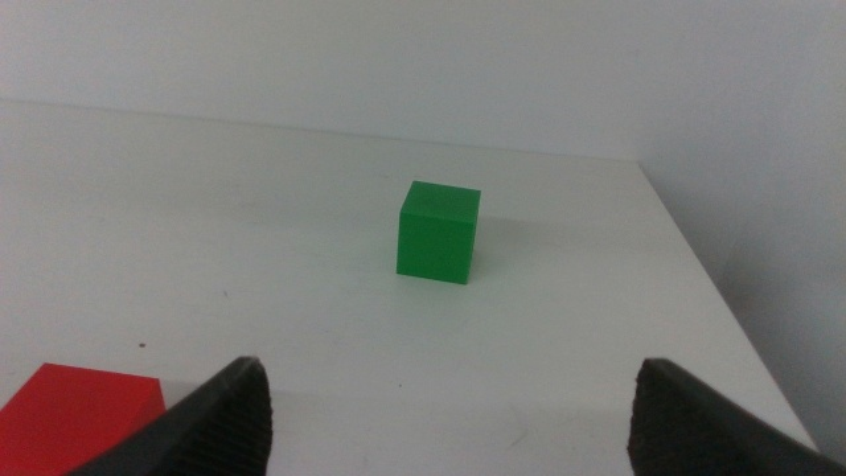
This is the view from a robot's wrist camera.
Estimate how much forward motion is left before the fingertips draw even with the green cube seen at (436, 230). Reply in plain English. -> The fingertips would draw even with the green cube seen at (436, 230) after a forward move of 27.2 cm.
